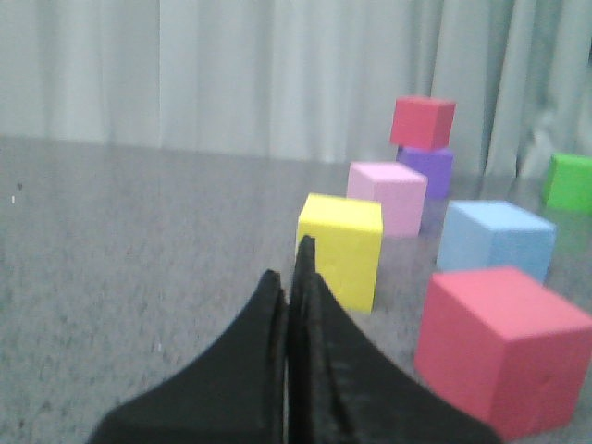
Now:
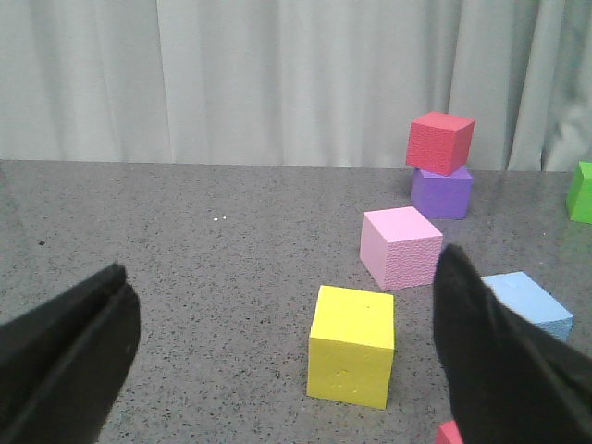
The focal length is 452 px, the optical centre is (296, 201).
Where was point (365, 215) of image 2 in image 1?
[351, 167]
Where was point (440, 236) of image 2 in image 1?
[425, 182]
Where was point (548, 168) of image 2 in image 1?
[522, 174]
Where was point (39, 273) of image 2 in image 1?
[15, 207]
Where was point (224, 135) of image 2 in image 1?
[213, 123]
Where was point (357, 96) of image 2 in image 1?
[344, 91]
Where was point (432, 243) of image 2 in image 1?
[417, 189]
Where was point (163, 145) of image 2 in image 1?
[151, 130]
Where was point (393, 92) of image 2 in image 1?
[378, 88]
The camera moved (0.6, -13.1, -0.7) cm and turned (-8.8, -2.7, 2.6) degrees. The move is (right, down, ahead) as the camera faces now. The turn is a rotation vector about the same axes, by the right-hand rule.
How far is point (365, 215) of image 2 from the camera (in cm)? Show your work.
In image 1: (351, 167)
Lens distortion: small
With the camera's turn undone = (351, 167) rotated by (8.8, 2.7, -2.6) degrees = (371, 92)
Parallax in y = 92 - 215 = -123 px
Pixels from centre = 92 - 201 = -109 px
Depth = (focal length * move down - pixels from centre * move ahead) / parallax = (452 * (-13.1) - (-109) * (-0.7)) / (-123) = (-5921.2 - 76.3) / (-123) = -5997.5 / (-123) = 48.8 cm
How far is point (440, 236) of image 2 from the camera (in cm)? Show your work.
In image 1: (425, 182)
Lens distortion: small
With the camera's turn undone = (425, 182) rotated by (8.8, 2.7, -2.6) degrees = (449, 104)
Parallax in y = 104 - 236 = -132 px
Pixels from centre = 104 - 201 = -97 px
Depth = (focal length * move down - pixels from centre * move ahead) / parallax = (452 * (-13.1) - (-97) * (-0.7)) / (-132) = (-5921.2 - 67.9) / (-132) = -5989.1 / (-132) = 45.4 cm
